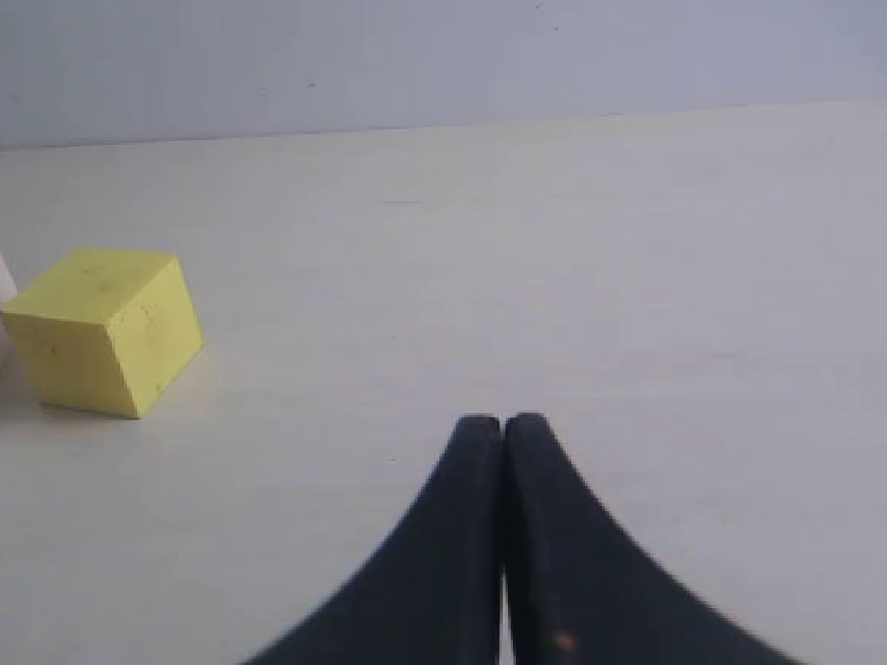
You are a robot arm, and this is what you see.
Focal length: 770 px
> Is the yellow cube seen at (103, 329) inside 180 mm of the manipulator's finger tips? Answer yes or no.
No.
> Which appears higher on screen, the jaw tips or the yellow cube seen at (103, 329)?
The yellow cube seen at (103, 329).
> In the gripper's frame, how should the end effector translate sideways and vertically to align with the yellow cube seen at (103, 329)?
Left: 178 mm, then down: 83 mm.
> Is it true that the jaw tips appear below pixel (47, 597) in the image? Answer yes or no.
No.
